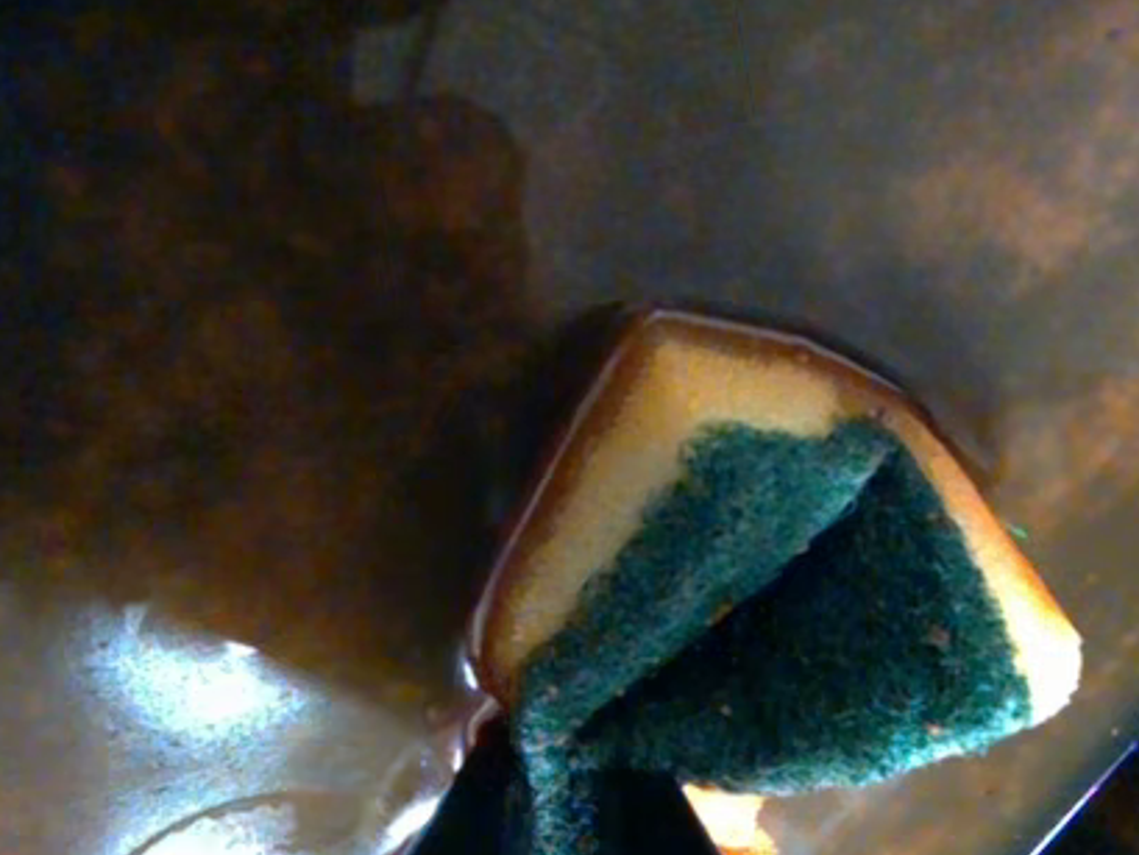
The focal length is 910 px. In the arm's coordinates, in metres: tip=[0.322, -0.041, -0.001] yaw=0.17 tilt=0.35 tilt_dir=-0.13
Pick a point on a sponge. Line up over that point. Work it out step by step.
Sponge: pixel (772, 628)
Where the gripper would land: (529, 711)
Offset right in the image ≈ 0.021 m
Offset up in the image ≈ 0.017 m
Image right, in the arm's axes = (cos(yaw), sin(yaw)) = (cos(0.17), sin(0.17)) = (0.986, 0.169)
Image up, in the arm's axes = (-sin(yaw), cos(yaw)) = (-0.169, 0.986)
Move = offset right · image right + offset up · image up = 0.021 · (0.986, 0.169) + 0.017 · (-0.169, 0.986) = (0.018, 0.020) m
Target = tip + move = (0.322, -0.041) + (0.018, 0.020) = (0.340, -0.021) m
Length of the move = √(0.018² + 0.020²) = 0.027 m
Lined up before the move (within 0.02 m)? 0.027 ≥ 0.02, so no
